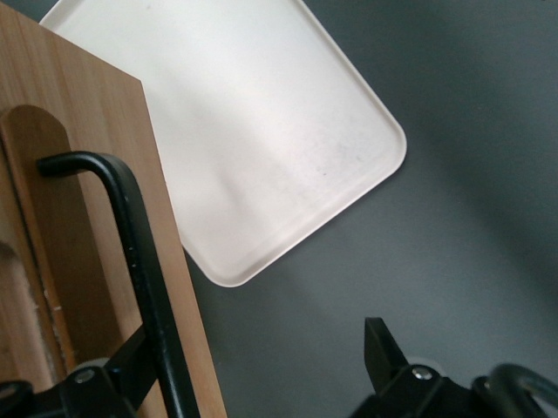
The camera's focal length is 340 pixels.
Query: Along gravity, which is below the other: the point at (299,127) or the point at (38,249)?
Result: The one that's lower is the point at (299,127).
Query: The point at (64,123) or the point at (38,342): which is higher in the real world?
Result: Of the point at (64,123) and the point at (38,342), the point at (38,342) is higher.
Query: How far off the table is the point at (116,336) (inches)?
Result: Relative to the table, the height of the point at (116,336) is 9.3 in.
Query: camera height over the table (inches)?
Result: The lens's height over the table is 14.5 in.
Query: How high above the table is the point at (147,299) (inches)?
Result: The point at (147,299) is 10.4 in above the table.
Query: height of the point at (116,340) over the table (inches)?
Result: Relative to the table, the height of the point at (116,340) is 9.4 in.
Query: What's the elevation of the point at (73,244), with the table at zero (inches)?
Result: Measured up from the table, the point at (73,244) is at 9.7 in.
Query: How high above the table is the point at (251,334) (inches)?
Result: Measured up from the table, the point at (251,334) is at 0.0 in.
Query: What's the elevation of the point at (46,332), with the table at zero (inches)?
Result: The point at (46,332) is 10.6 in above the table.
